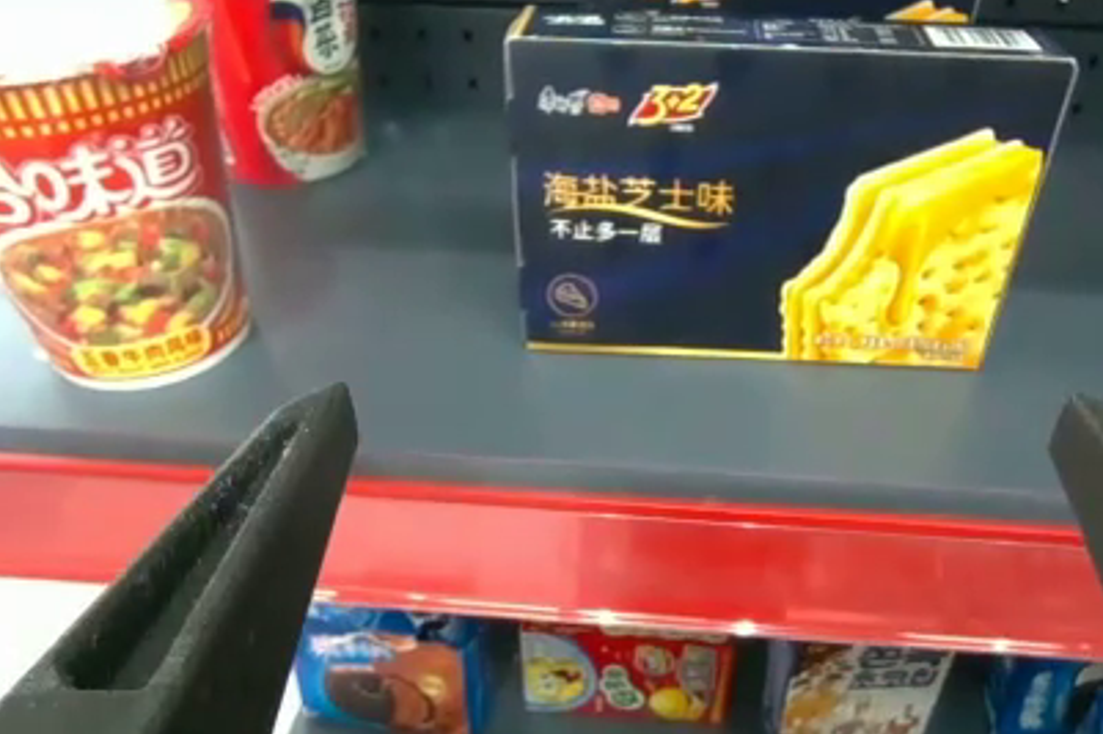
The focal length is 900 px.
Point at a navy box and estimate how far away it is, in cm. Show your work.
Location: (785, 185)
Endpoints: (785, 358), (791, 20)
Size in the image = sqrt((791 - 785)^2 + (358 - 20)^2) = 338 px
True size: about 10.0 cm
Depth = focal length * true size / size in the image = 900 * 10.0 / 338 = 26.6 cm
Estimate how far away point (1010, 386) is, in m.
0.294
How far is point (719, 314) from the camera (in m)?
0.286
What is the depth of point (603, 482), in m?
0.257
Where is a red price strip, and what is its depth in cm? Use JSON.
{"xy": [661, 548], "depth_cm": 25.4}
